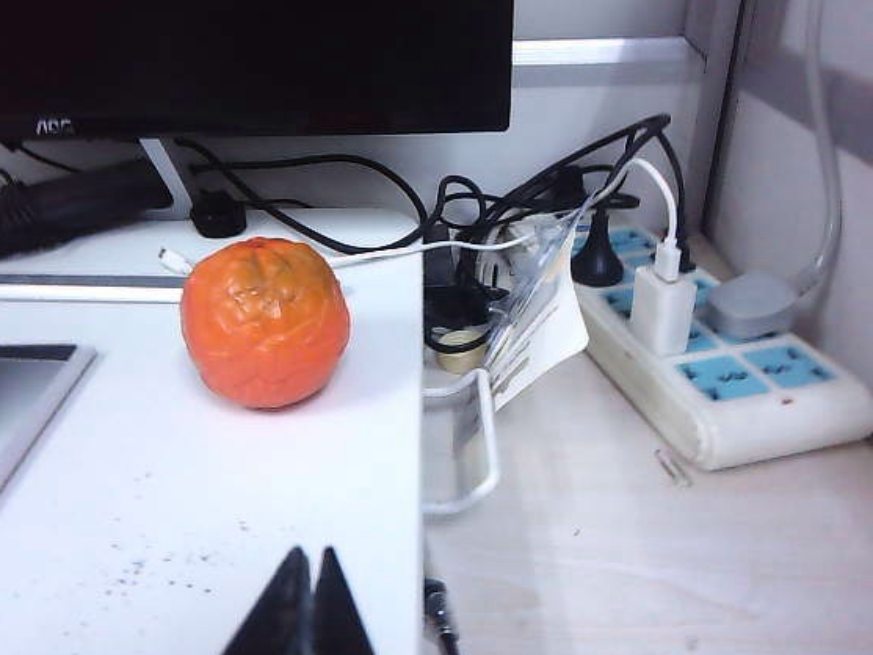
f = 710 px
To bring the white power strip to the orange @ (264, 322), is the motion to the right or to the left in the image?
Left.

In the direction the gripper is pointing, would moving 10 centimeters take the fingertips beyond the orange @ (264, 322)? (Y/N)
N.

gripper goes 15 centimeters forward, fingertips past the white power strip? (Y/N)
N.

